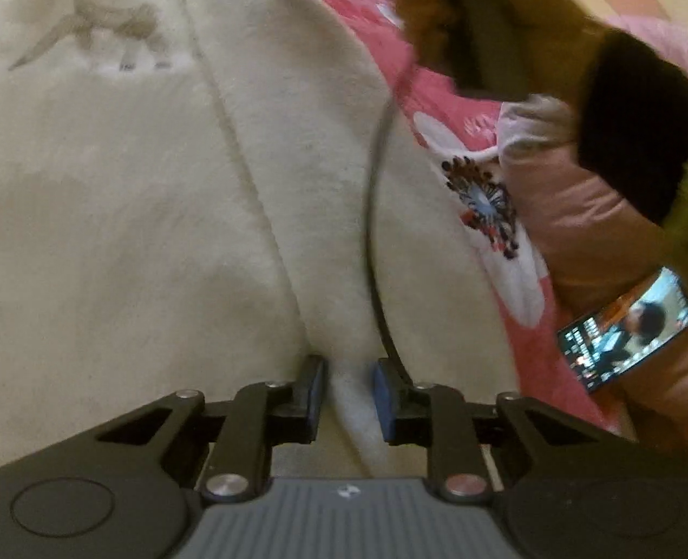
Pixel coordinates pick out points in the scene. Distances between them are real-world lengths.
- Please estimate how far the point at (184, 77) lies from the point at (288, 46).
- approx 7.5 cm
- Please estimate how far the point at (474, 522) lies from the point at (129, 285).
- approx 11.5 cm
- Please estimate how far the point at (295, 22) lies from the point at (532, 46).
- approx 15.4 cm
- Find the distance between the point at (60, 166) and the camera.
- Approximately 11.5 cm.
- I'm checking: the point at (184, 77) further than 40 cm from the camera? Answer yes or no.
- No
